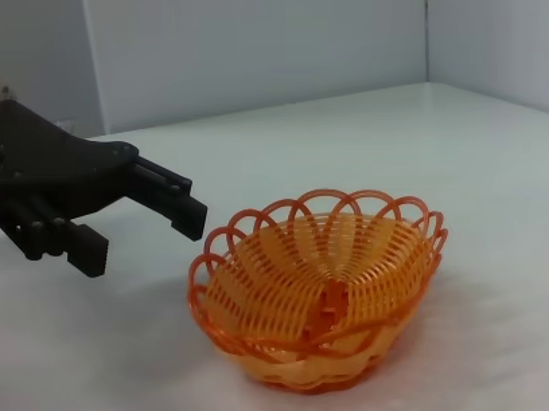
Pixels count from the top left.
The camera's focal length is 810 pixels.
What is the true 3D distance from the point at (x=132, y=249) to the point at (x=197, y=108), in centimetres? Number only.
38.6
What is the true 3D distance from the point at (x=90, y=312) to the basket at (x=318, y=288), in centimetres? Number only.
13.5
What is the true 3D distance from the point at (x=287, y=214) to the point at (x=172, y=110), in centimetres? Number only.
35.7
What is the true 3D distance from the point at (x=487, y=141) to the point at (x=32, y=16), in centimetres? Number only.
65.9
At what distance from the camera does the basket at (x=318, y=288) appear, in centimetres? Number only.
42.3
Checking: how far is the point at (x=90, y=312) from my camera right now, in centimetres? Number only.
46.9
